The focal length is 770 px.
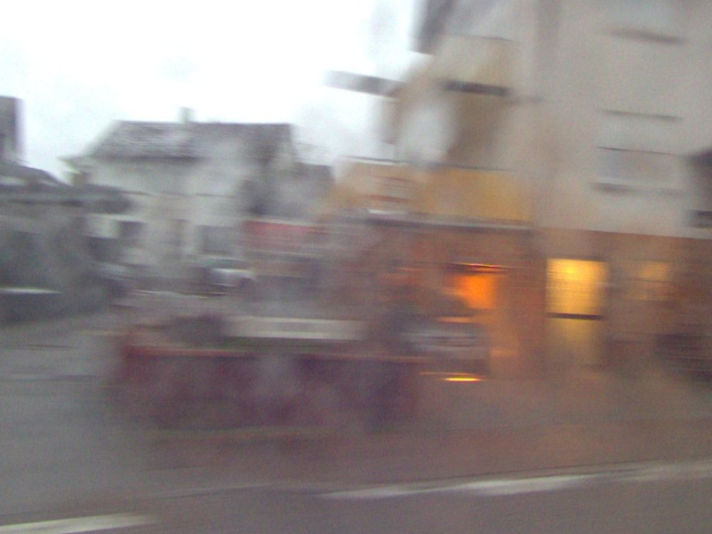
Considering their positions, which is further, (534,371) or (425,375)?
(534,371)

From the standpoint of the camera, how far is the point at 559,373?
12.0 metres

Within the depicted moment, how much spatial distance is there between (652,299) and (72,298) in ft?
41.5

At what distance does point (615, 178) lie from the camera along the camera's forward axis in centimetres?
1466

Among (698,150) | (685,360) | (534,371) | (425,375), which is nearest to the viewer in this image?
(425,375)

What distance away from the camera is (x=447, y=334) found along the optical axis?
12.3 meters

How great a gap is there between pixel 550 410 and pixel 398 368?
7.60 ft

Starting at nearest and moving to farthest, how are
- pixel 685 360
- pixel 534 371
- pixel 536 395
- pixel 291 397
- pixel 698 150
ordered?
pixel 291 397
pixel 536 395
pixel 685 360
pixel 534 371
pixel 698 150

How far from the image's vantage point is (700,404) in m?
9.54

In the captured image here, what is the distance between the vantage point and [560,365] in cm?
1412

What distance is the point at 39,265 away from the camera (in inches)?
766

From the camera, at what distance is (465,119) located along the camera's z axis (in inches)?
711

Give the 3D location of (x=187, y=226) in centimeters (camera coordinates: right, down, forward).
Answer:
(-216, -50, 974)

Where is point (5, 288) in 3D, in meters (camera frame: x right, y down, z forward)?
(-7.14, 0.42, 15.34)

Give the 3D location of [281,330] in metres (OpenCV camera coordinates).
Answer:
(-0.67, 0.54, 6.78)

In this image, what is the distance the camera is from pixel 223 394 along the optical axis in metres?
6.77

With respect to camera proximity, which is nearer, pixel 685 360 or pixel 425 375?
pixel 425 375

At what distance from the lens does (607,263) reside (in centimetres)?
1455

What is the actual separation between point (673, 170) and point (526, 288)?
3661 mm

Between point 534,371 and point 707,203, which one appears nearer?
point 534,371

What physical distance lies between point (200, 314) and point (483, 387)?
4.66 meters

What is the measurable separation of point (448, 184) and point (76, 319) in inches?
331

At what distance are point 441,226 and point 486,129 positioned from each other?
4010 millimetres
